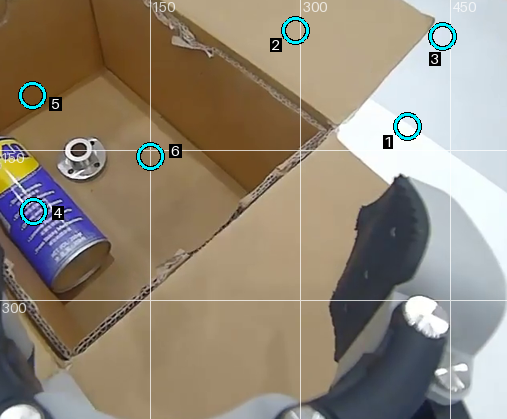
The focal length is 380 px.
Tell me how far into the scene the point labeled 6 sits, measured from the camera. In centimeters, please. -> 42.2 centimetres.
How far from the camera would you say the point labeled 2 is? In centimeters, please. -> 30.3 centimetres.
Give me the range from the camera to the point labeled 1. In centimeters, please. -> 50.9 centimetres.
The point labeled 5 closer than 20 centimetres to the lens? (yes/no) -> No.
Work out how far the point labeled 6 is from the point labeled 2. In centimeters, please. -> 21.1 centimetres.
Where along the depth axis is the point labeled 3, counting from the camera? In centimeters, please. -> 164.1 centimetres.
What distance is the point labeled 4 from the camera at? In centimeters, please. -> 30.7 centimetres.
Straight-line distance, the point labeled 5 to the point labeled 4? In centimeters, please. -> 17.8 centimetres.
